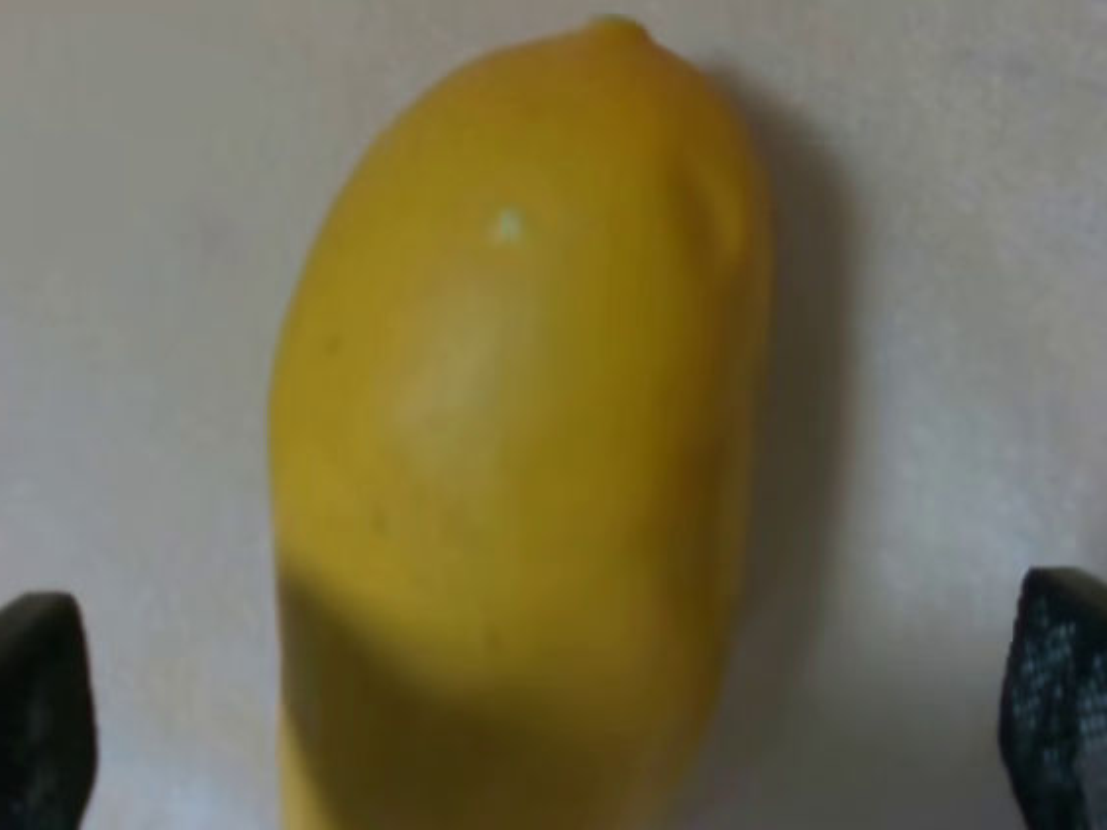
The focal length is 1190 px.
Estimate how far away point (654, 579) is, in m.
0.134
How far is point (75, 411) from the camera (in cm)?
19.6
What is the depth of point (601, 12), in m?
0.171
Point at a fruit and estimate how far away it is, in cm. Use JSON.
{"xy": [525, 338], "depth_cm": 12.5}
